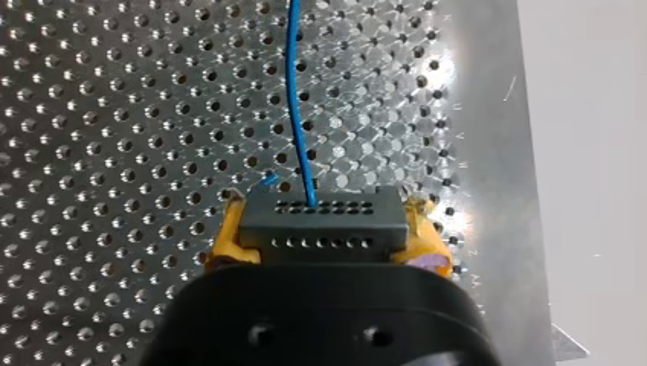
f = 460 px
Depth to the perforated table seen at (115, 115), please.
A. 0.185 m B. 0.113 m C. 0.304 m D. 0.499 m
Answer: C
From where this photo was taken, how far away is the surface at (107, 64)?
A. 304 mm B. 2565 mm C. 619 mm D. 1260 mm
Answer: A
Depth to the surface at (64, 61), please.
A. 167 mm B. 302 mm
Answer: B
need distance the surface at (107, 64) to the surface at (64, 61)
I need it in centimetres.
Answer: 2.8 cm
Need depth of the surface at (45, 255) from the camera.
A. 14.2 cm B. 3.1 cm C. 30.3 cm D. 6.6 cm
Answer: C
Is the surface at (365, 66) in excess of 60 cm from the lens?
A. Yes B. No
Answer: B
